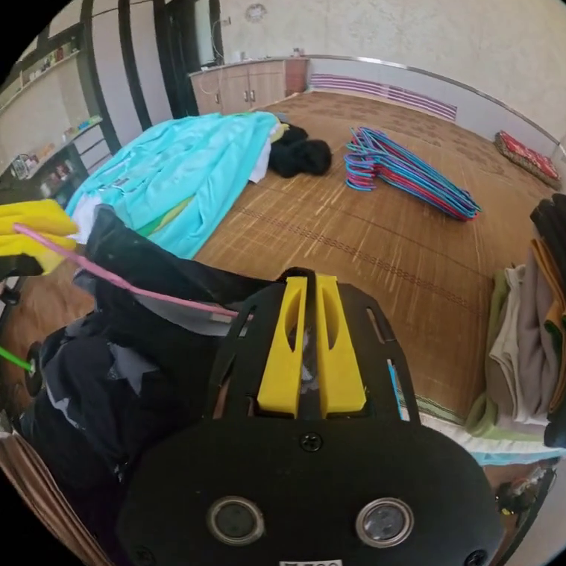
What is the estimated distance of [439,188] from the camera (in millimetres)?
412

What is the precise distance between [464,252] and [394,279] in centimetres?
24.3

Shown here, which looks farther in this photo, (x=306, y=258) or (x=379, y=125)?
(x=379, y=125)

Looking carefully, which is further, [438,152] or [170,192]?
[438,152]

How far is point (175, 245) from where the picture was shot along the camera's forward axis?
412 millimetres

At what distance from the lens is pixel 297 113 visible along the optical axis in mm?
1068

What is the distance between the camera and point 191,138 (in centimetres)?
63.4

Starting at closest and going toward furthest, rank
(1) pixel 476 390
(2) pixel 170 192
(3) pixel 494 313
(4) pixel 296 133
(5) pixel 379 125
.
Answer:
(1) pixel 476 390, (3) pixel 494 313, (2) pixel 170 192, (4) pixel 296 133, (5) pixel 379 125

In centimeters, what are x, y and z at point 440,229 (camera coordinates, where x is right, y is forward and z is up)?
(40.0, 42.5, 13.9)

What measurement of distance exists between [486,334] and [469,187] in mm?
637

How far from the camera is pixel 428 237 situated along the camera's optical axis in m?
0.411

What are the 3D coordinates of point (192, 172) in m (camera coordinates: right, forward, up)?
(-0.242, 0.476, 0.281)

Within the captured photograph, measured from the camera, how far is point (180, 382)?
0.944 feet

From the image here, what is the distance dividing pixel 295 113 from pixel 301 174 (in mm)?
902

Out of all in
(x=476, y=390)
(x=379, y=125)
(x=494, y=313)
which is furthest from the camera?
(x=379, y=125)

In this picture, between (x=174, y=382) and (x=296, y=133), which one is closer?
(x=174, y=382)

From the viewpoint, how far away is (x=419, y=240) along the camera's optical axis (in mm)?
408

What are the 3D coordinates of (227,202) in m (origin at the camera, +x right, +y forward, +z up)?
(-0.138, 0.480, 0.193)

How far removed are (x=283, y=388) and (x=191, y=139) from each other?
0.870 metres

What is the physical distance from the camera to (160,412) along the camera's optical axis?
0.836 ft

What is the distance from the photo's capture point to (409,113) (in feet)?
3.849

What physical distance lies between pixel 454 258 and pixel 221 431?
0.533 metres

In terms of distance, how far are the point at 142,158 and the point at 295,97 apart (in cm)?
160.0
